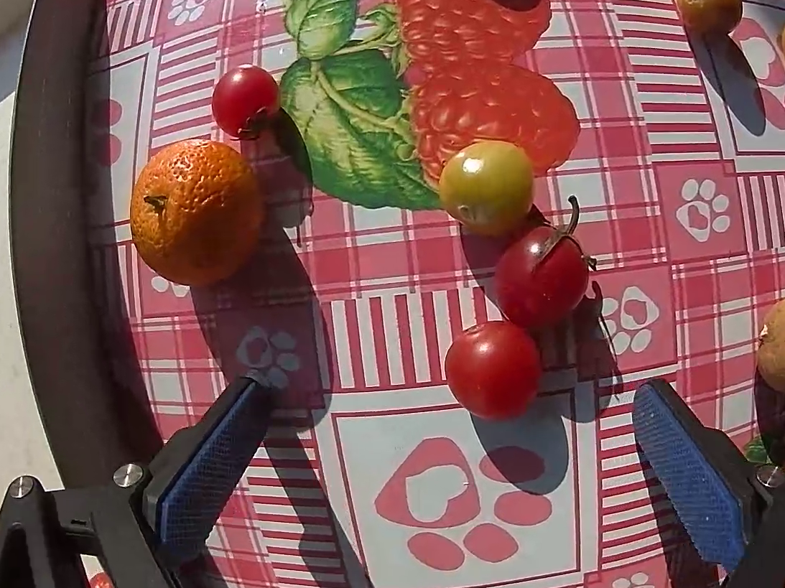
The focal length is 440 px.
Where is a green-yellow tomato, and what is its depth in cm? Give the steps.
Pixel: (485, 187)
Edges: (441, 171), (532, 201)
Apparent span = √((532 − 441)² + (201 − 171)²) = 96 px
Actual span ≈ 2.1 cm
Distance = focal length × actual span / apparent span = 440 × 2.1 / 96 = 9.6 cm
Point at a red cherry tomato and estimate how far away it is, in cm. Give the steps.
Pixel: (493, 370)
Edges: (444, 370), (541, 370)
Apparent span = 541 − 444 = 97 px
Actual span ≈ 2.2 cm
Distance = focal length × actual span / apparent span = 440 × 2.2 / 97 = 10.0 cm
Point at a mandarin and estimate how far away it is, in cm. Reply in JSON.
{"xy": [196, 211], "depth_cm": 8.5}
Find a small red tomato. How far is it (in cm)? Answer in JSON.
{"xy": [245, 100], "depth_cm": 10.0}
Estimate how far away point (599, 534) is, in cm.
10.6
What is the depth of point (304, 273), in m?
0.11
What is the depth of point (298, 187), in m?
0.11
